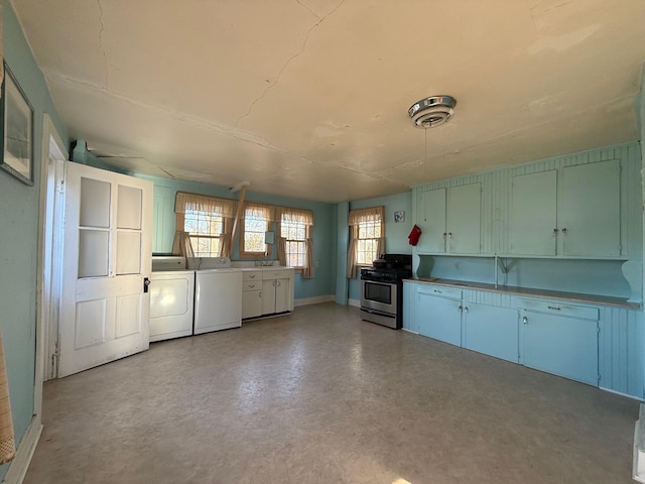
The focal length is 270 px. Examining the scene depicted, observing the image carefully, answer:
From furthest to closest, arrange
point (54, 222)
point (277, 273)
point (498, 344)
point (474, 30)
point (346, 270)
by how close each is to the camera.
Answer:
point (346, 270), point (277, 273), point (498, 344), point (54, 222), point (474, 30)

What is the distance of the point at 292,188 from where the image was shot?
5180mm

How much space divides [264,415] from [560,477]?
1.96 metres

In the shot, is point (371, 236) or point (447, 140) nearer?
point (447, 140)

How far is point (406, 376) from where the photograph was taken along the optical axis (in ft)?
9.48

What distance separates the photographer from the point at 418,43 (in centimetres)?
154

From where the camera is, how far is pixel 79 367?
2.81 metres

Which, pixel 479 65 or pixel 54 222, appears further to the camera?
pixel 54 222

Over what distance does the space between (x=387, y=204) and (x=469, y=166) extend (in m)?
2.21

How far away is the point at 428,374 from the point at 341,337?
146cm

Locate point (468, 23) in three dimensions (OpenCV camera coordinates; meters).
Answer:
(0.75, -1.12, 1.40)

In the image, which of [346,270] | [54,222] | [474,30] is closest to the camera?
[474,30]

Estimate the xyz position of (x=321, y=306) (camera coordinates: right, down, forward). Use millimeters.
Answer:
(-12, 1473, 6297)

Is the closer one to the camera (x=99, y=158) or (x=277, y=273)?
(x=99, y=158)

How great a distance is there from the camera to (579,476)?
1.65m

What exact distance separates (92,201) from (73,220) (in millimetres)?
303

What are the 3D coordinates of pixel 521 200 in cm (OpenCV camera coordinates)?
(255, -54, 350)

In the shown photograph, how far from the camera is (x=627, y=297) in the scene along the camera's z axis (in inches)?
117

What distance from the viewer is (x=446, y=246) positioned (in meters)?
4.22

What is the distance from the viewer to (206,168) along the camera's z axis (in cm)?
401

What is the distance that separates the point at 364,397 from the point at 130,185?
3501 millimetres

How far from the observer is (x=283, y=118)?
2428mm

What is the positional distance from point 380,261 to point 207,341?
10.4 ft
